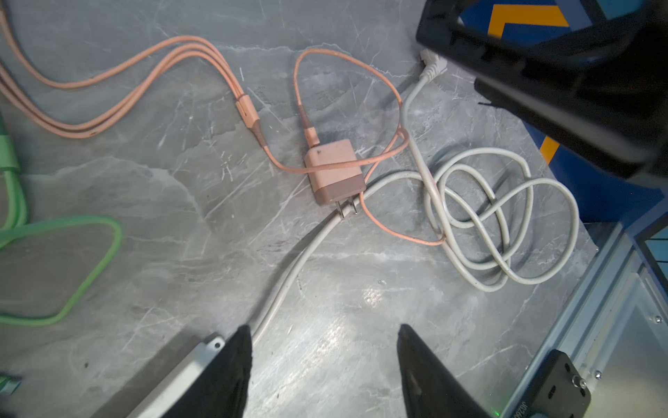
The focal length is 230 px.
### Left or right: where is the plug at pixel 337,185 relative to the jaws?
right

